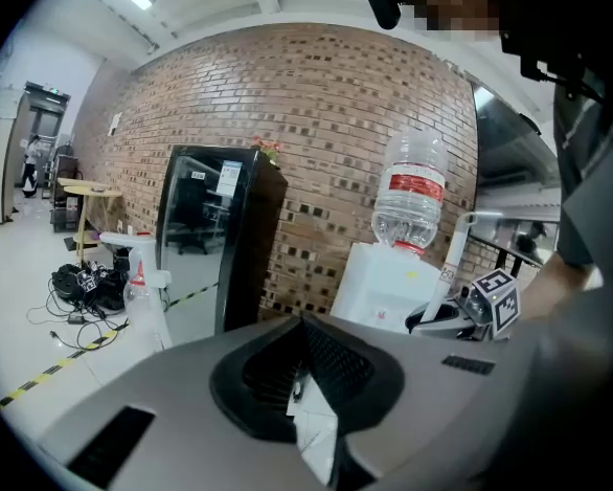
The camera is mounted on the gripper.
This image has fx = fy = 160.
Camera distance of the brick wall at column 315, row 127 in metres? 0.743 meters or so.
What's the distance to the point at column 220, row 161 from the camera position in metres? That's 0.413 meters.
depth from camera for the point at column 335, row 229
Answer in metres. Depth: 0.838 meters.
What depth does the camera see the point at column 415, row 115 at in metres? Looks like 0.664 meters.
